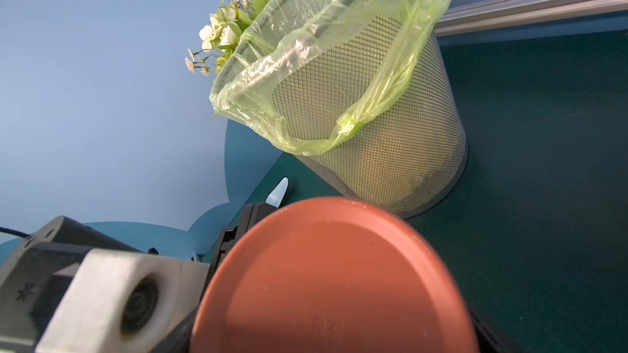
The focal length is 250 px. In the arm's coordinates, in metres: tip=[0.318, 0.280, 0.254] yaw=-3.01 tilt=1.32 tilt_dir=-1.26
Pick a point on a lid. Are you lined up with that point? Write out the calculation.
Lid: at (334, 321)
Where the gripper would land, going straight down: (327, 315)
Gap right in the picture: about 0.015 m
Gap up in the picture: about -0.009 m
Picture right, in the arm's axes = (cos(yaw), sin(yaw)) = (cos(-3.01), sin(-3.01)) = (-0.991, -0.131)
Picture up, in the arm's axes = (-sin(yaw), cos(yaw)) = (0.131, -0.991)
Move = gap right * picture right + gap up * picture up = 0.015 * (-0.991, -0.131) + (-0.009) * (0.131, -0.991) = (-0.016, 0.007) m
New position = tip + move = (0.318, 0.280) + (-0.016, 0.007) = (0.302, 0.287) m
Distance to move = sqrt((-0.016)^2 + 0.007^2) = 0.017 m
Lined up (within 0.02 m)? 0.017 < 0.02, so yes
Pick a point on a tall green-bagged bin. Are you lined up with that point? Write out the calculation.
Tall green-bagged bin: at (332, 79)
Where the gripper would land, going straight down: (327, 315)
Gap right in the picture: about 0.008 m
Gap up in the picture: about 0.166 m
Picture right, in the arm's axes = (cos(yaw), sin(yaw)) = (cos(-3.01), sin(-3.01)) = (-0.991, -0.131)
Picture up, in the arm's axes = (-sin(yaw), cos(yaw)) = (0.131, -0.991)
Move = gap right * picture right + gap up * picture up = 0.008 * (-0.991, -0.131) + 0.166 * (0.131, -0.991) = (0.014, -0.166) m
New position = tip + move = (0.318, 0.280) + (0.014, -0.166) = (0.332, 0.114) m
Distance to move = sqrt(0.014^2 + (-0.166)^2) = 0.167 m
Lined up (within 0.02 m)? 0.167 >= 0.02, so no
